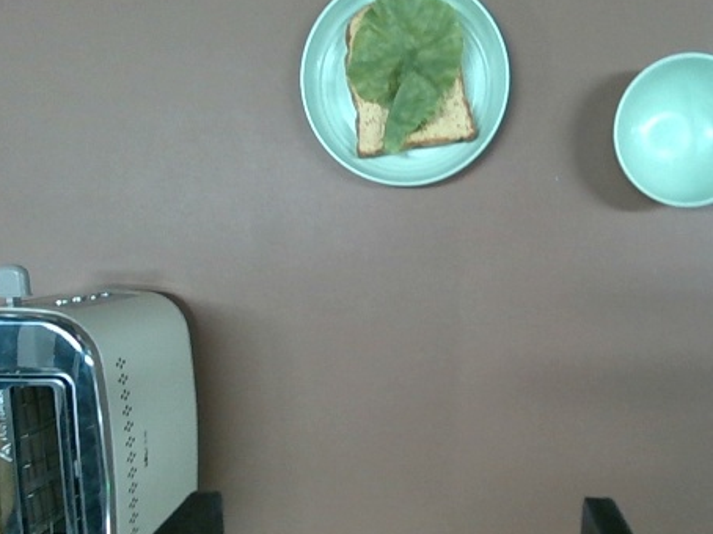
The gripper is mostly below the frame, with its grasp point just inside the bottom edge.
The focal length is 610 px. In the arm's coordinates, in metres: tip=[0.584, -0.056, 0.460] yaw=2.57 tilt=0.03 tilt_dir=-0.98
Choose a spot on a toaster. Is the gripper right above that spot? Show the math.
Toaster: at (82, 376)
Going straight down, the gripper lands at: (446, 327)
Gap right in the picture ≈ -0.272 m
Gap up in the picture ≈ -0.013 m
Picture right, in the arm's axes = (cos(yaw), sin(yaw)) = (cos(2.57), sin(2.57)) = (-0.841, 0.541)
Picture up, in the arm's axes = (-sin(yaw), cos(yaw)) = (-0.541, -0.841)
Move = gap right · picture right + gap up · picture up = -0.272 · (-0.841, 0.541) + (-0.013) · (-0.541, -0.841) = (0.236, -0.136) m
Goal = tip + move = (0.584, -0.056) + (0.236, -0.136) = (0.820, -0.192) m
Distance to move = √(0.236² + (-0.136)²) = 0.272 m
Lined up (within 0.02 m)? 0.272 ≥ 0.02, so no
